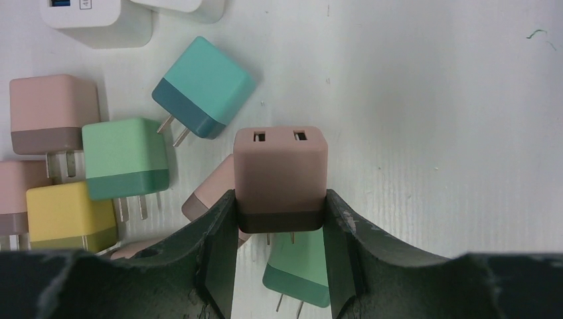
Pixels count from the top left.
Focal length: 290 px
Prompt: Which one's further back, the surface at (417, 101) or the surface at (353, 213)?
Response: The surface at (417, 101)

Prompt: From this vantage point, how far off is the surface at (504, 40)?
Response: 0.170 m

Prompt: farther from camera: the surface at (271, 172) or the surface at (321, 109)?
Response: The surface at (321, 109)

